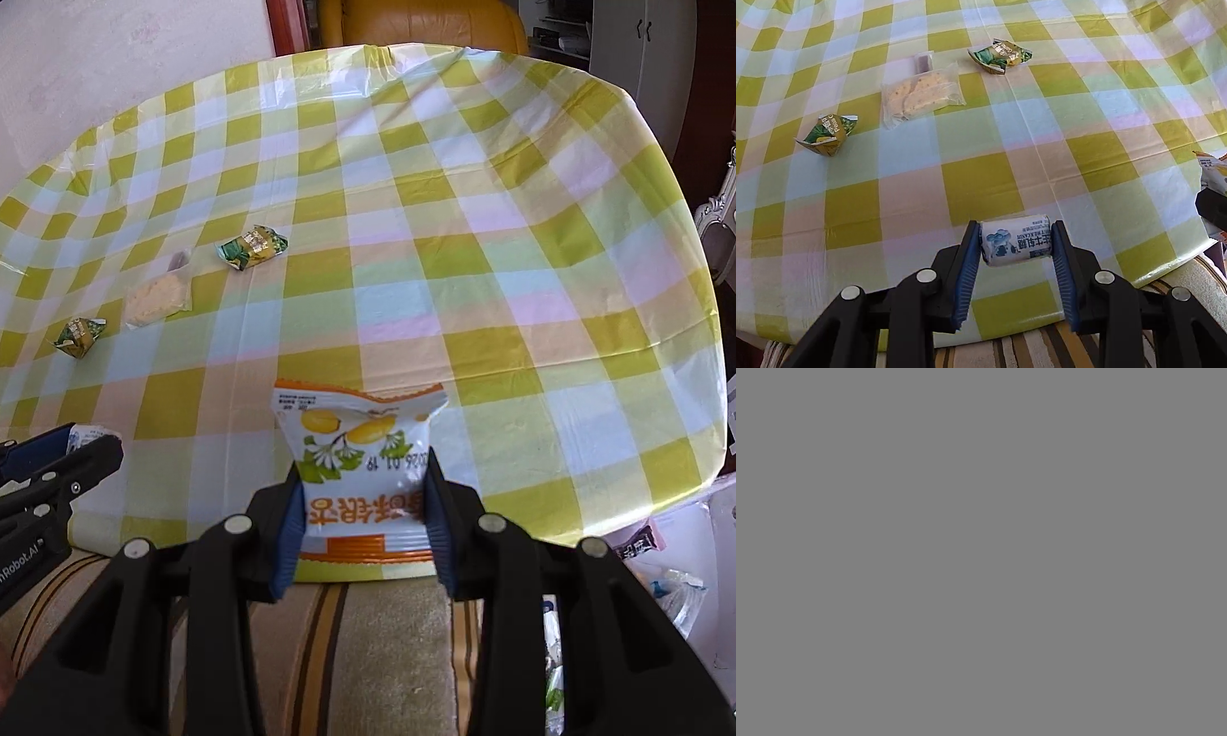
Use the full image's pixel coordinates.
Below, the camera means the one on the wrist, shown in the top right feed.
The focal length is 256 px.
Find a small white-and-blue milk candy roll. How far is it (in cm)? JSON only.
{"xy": [1013, 241], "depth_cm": 11.1}
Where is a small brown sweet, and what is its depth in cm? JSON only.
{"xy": [923, 61], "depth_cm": 25.9}
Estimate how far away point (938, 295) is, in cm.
7.0
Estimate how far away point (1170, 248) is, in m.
0.18
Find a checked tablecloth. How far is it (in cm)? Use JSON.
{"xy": [1098, 55], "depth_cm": 31.3}
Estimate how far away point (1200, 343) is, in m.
0.04
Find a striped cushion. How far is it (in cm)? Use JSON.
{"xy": [1015, 367], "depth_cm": 12.1}
